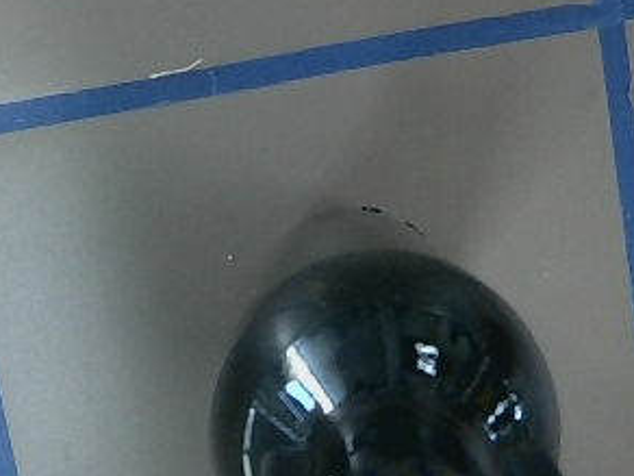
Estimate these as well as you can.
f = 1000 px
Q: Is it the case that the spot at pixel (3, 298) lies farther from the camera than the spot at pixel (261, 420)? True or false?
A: True.
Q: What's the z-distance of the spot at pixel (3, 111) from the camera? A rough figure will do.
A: About 35 centimetres.
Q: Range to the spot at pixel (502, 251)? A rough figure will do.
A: About 37 centimetres.
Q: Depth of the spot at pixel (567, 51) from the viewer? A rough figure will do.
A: About 35 centimetres.
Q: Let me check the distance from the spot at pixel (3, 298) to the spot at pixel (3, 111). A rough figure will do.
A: About 7 centimetres.
